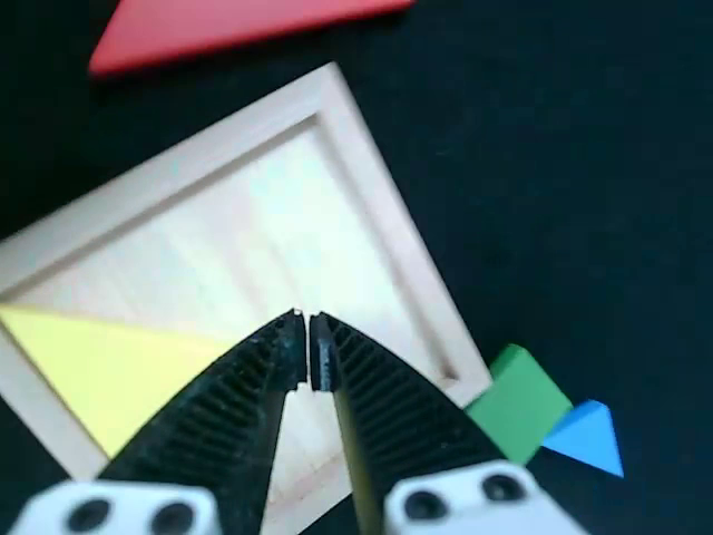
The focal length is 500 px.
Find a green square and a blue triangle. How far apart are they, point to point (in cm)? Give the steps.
Green square: pixel (524, 404), depth ≈ 19.2 cm
Blue triangle: pixel (585, 437), depth ≈ 20.6 cm
Difference in the image plane ≈ 3.4 cm
Depth difference = 20.6 - 19.2 = 1.4 cm
Distance = √(difference in the image plane² + depth difference²) = √(3.4² + 1.4²) = 3.7 cm
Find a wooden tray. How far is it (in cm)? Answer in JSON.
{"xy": [273, 212], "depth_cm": 16.1}
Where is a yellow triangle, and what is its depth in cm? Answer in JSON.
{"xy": [115, 372], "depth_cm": 14.4}
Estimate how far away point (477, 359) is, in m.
0.184
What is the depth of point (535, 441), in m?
0.195
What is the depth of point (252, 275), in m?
0.160
